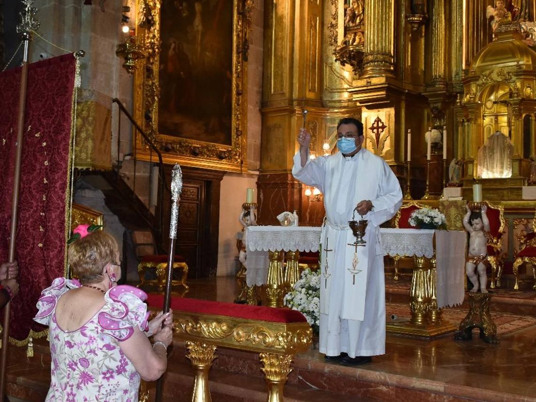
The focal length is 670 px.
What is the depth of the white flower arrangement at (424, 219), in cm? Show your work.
Edges: (408, 219), (446, 220)
True span ≈ 38.4 cm
Span in pixels = √((446 - 408)² + (220 - 219)²) = 38 px
Distance = focal length × true span / span in pixels = 670 × 38.4 / 38 = 677.1 cm
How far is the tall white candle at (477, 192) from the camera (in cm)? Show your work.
Edges: (477, 183), (478, 202)
True span ≈ 21.0 cm
Span in pixels = √((478 - 477)² + (202 - 183)²) = 19 px
Distance = focal length × true span / span in pixels = 670 × 21.0 / 19 = 740.5 cm
